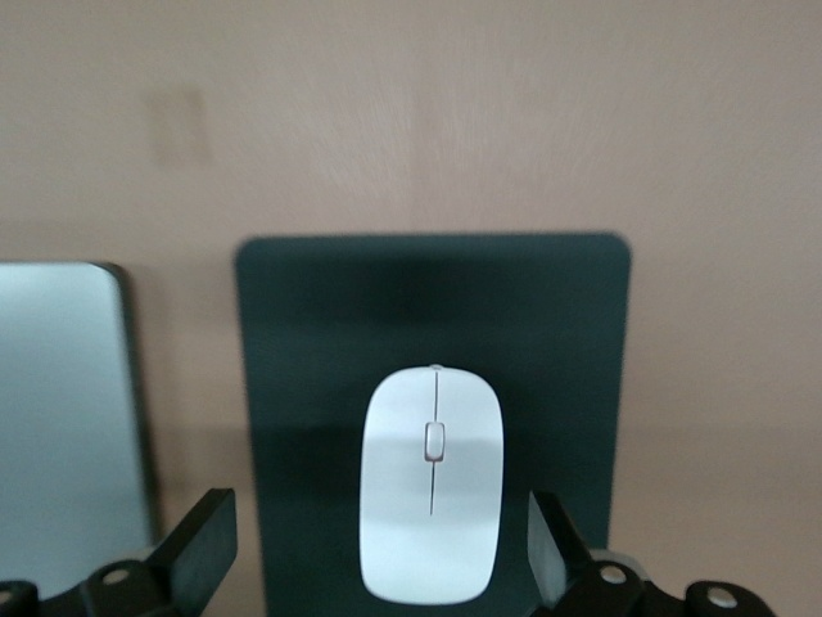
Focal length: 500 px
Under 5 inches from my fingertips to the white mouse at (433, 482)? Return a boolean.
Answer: True
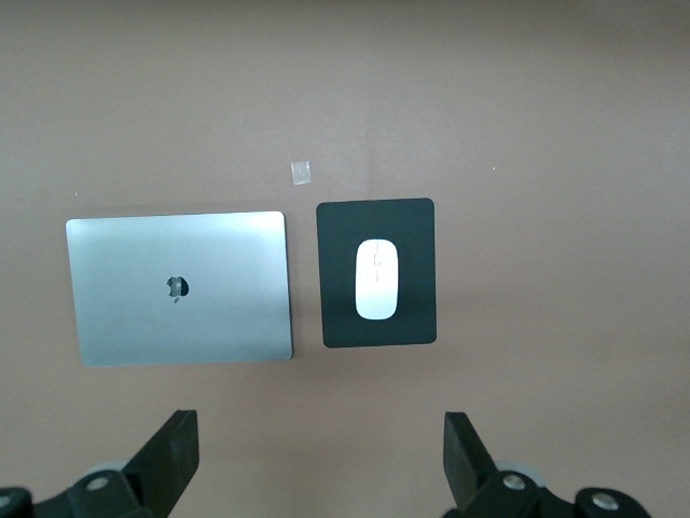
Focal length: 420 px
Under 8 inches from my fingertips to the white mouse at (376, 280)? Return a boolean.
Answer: False
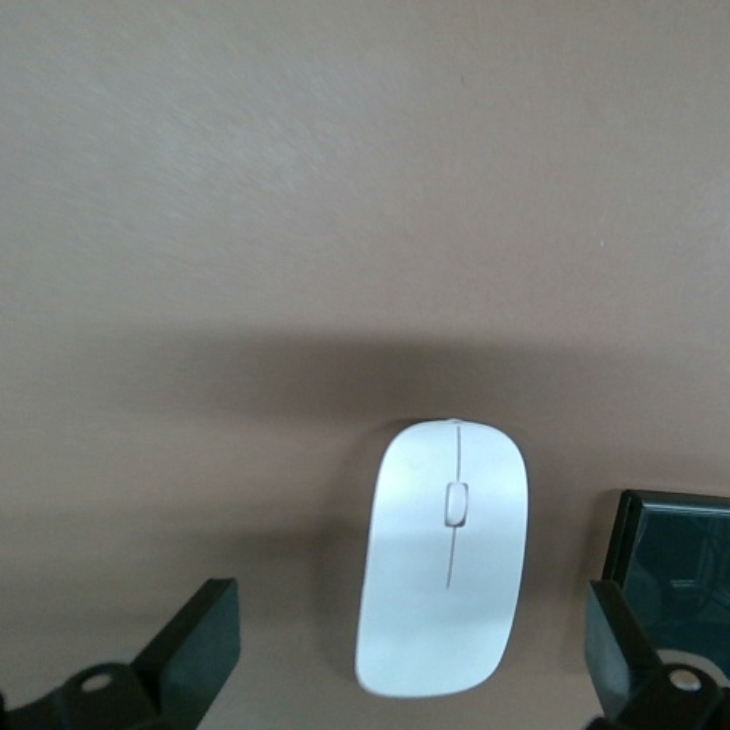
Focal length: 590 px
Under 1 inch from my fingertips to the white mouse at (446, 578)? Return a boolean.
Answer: False
